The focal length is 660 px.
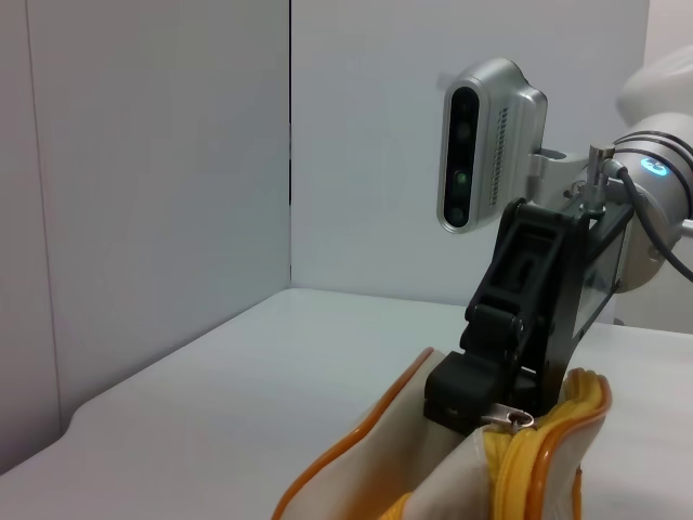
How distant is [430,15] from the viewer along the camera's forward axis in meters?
0.758

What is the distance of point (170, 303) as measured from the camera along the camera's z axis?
64.2 cm

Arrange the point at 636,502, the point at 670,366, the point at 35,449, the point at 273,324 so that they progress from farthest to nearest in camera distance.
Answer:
the point at 273,324 > the point at 670,366 > the point at 35,449 > the point at 636,502

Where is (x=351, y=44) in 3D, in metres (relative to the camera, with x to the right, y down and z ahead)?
(0.014, -0.262, 0.796)

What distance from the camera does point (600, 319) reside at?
0.774 meters

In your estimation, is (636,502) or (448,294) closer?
(636,502)

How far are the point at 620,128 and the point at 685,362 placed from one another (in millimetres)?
256

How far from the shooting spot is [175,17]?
60.3 cm

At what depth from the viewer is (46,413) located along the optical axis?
1.654 feet

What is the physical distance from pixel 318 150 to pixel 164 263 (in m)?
0.298

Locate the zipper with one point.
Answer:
(531, 460)

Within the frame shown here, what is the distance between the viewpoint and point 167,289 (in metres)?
0.634

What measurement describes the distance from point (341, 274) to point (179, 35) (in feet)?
1.240

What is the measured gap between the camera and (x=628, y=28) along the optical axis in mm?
697

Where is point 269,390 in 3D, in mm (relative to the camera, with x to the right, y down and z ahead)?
(-61, 111, 571)

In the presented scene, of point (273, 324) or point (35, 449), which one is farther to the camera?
point (273, 324)

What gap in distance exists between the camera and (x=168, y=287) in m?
0.635

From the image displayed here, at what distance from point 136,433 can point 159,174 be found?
23.5 cm
